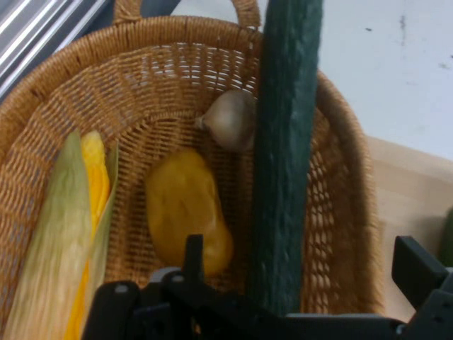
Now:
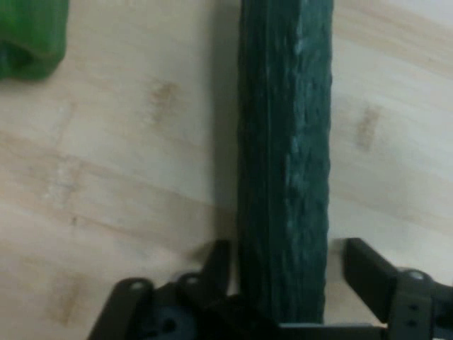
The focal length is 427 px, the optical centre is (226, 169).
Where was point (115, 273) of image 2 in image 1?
out of view
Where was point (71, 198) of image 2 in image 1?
out of view
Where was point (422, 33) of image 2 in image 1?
out of view
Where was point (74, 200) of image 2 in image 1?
out of view
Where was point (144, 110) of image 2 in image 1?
out of view
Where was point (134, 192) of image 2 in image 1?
out of view
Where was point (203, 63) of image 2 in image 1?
out of view
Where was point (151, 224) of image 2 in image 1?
out of view
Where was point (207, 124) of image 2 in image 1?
out of view
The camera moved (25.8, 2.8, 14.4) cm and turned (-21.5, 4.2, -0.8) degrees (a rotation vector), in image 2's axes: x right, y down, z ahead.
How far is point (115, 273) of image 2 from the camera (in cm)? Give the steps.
Same point in image 1: out of view, so can't triangulate
Depth ≈ 19.9 cm
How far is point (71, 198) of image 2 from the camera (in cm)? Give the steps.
Same point in image 1: out of view, so can't triangulate
Depth ≈ 19.9 cm
